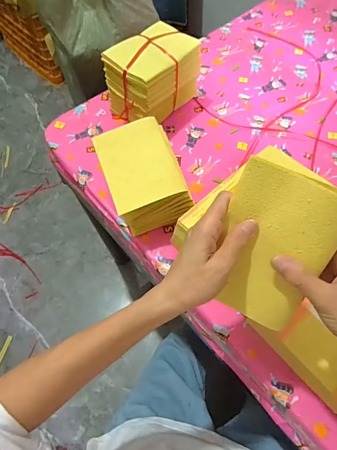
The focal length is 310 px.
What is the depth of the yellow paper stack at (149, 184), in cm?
53.1
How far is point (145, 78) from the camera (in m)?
0.585
